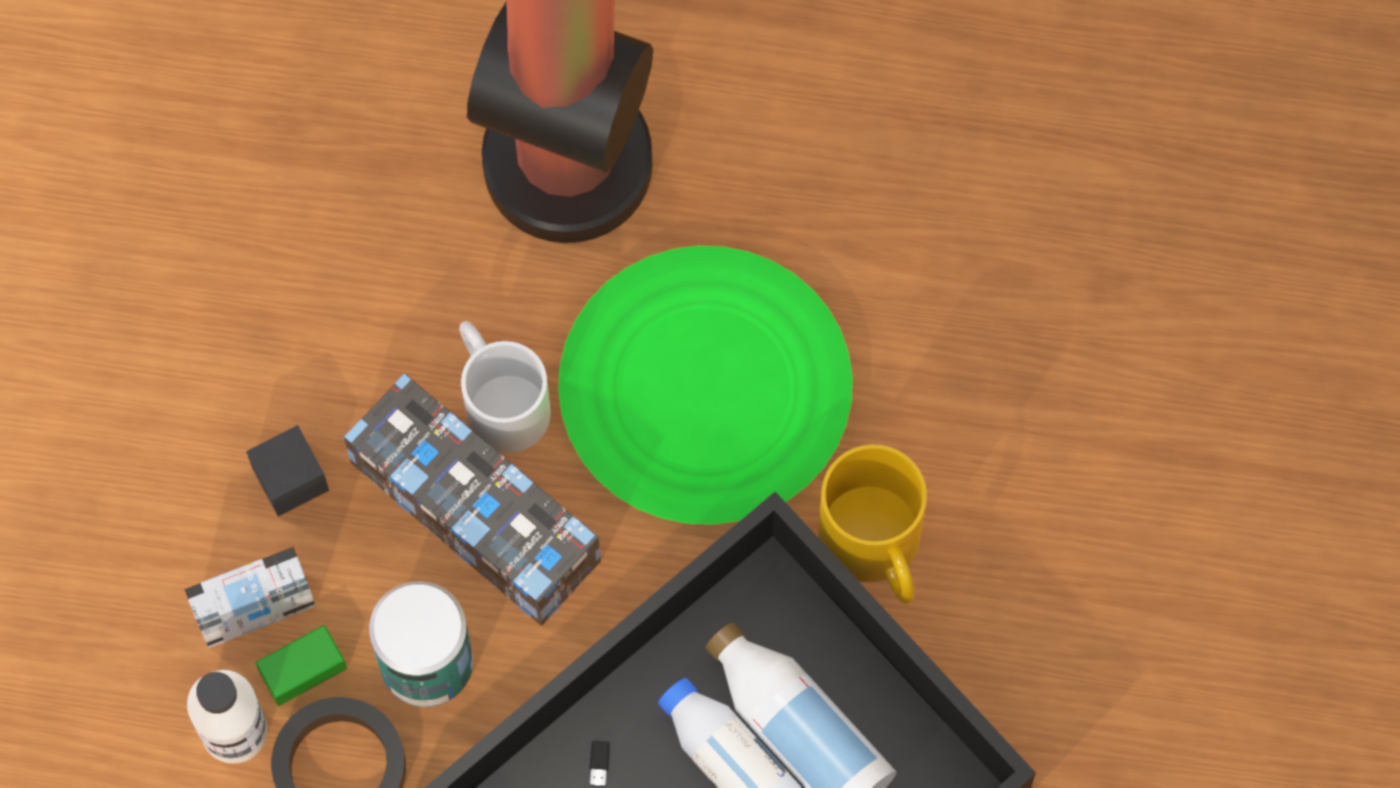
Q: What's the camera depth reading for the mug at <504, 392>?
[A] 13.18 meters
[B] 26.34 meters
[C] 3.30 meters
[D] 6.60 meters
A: C
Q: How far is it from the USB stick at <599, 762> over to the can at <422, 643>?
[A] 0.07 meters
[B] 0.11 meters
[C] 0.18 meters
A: C
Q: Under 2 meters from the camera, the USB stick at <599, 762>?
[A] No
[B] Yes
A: A
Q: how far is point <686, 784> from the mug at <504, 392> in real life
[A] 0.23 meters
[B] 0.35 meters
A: B
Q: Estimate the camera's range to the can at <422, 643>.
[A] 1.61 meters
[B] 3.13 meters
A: B
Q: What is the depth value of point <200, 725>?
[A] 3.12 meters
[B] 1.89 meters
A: A
